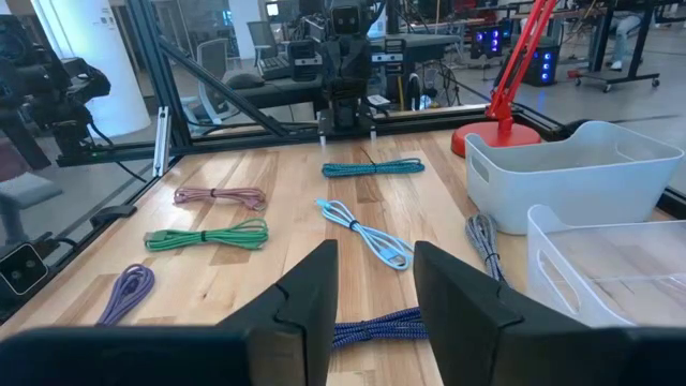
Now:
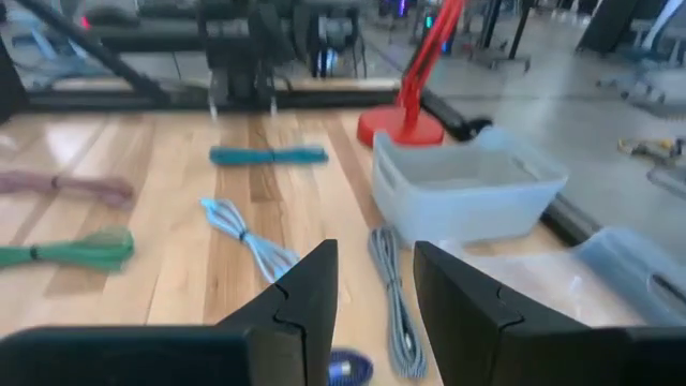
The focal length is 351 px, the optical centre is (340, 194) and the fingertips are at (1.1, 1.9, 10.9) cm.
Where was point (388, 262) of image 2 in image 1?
[485, 241]
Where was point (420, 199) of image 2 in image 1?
[512, 179]
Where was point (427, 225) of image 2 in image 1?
[522, 205]
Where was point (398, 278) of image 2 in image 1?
[495, 253]
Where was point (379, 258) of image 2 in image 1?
[477, 239]
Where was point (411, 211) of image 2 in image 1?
[506, 195]
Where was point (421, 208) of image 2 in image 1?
[514, 188]
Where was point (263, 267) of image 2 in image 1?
[371, 246]
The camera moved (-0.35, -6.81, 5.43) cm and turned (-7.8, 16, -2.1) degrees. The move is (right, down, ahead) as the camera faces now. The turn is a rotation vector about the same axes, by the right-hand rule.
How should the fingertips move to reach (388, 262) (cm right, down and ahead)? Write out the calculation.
In image 1: (485, 241)
Lens distortion: small
Without the rotation = (485, 241) rotated by (7.8, -16, 2.1) degrees = (378, 194)
Disparity in y = 194 - 262 = -68 px
Pixels from centre = 194 - 194 = 0 px
Depth = (focal length * move down - pixels from centre * move ahead) / disparity = (351 * (-6.81) - 0 * 5.43) / (-68) = (-2390.31 - 0) / (-68) = -2390.31 / (-68) = 35.2 cm
Right of the camera = (x - centre x) * depth / focal length = (388 - 340) * 35.2 / 351 = 4.8 cm
Down from the camera = (y - centre y) * depth / focal length = (262 - 194) * 35.2 / 351 = 6.8 cm
Offset = (right, down, depth) - fingertips = (4.8, 6.8, 35.2) - (1.1, 1.9, 10.9) = (3.7, 4.9, 24.3) cm
Between the fingers? no
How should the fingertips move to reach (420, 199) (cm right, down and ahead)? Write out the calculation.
In image 1: (512, 179)
Lens distortion: small
Without the rotation = (512, 179) rotated by (7.8, -16, 2.1) degrees = (405, 138)
Disparity in y = 138 - 199 = -61 px
Pixels from centre = 138 - 194 = -56 px
Depth = (focal length * move down - pixels from centre * move ahead) / disparity = (351 * (-6.81) - (-56) * 5.43) / (-61) = (-2390.31 - (-304.08)) / (-61) = -2086.23 / (-61) = 34.2 cm
Right of the camera = (x - centre x) * depth / focal length = (420 - 340) * 34.2 / 351 = 7.8 cm
Down from the camera = (y - centre y) * depth / focal length = (199 - 194) * 34.2 / 351 = 0.5 cm
Offset = (right, down, depth) - fingertips = (7.8, 0.5, 34.2) - (1.1, 1.9, 10.9) = (6.7, -1.4, 23.3) cm
Between the fingers? no
